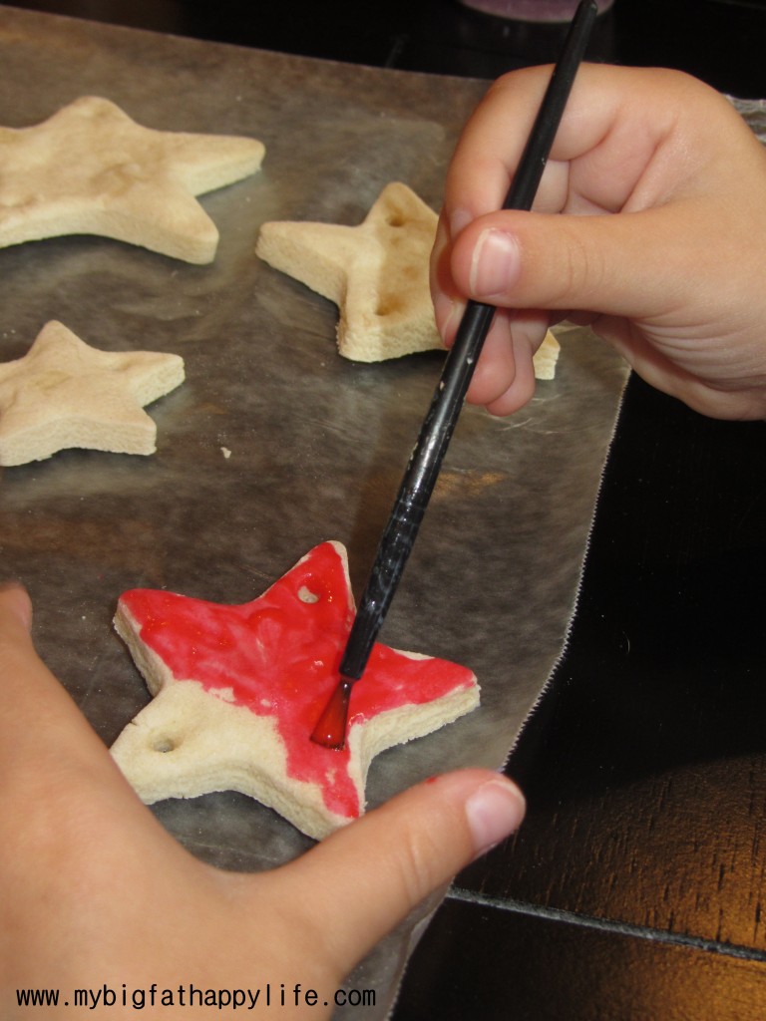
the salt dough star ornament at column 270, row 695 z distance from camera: 31.2 centimetres
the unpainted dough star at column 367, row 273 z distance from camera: 41.2 centimetres
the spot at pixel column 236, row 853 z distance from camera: 29.8 centimetres
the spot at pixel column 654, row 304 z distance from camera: 32.5 centimetres
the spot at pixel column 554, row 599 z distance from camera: 34.4 centimetres
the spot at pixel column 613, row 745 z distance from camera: 31.7 centimetres
